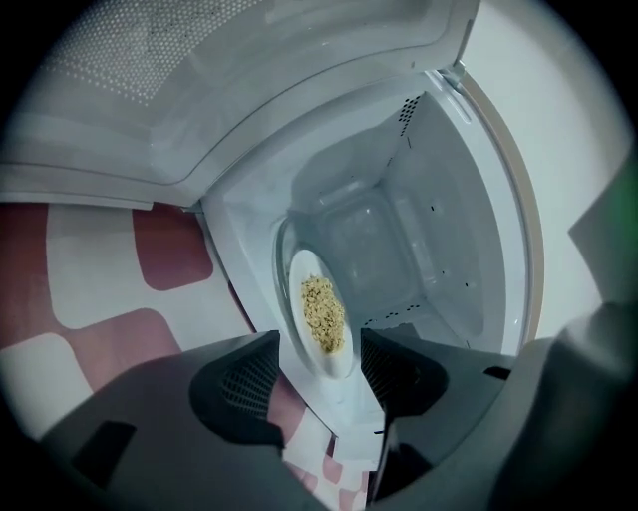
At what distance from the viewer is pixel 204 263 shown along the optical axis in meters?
0.120

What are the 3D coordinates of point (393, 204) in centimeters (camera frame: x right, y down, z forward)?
(15.2, -10.2, 28.0)

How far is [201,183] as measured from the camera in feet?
0.293

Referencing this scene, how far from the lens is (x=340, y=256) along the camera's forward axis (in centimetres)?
33.7

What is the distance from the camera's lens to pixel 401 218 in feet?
0.908

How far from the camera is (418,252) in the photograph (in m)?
0.271

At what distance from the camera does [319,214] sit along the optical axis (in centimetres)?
32.0

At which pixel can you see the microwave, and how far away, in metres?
[440, 220], 0.172 metres

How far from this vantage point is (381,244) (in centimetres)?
31.5

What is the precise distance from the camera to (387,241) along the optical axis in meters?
0.311

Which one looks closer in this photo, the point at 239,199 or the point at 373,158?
the point at 239,199

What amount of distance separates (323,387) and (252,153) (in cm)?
22.9

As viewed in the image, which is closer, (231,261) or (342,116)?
(342,116)

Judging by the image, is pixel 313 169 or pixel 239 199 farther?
pixel 313 169

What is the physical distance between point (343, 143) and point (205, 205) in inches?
5.16

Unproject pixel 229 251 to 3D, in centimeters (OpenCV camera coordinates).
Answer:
(-7.5, -0.2, 11.6)

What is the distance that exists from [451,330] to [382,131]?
0.323m

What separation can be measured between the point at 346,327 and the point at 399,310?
0.187m
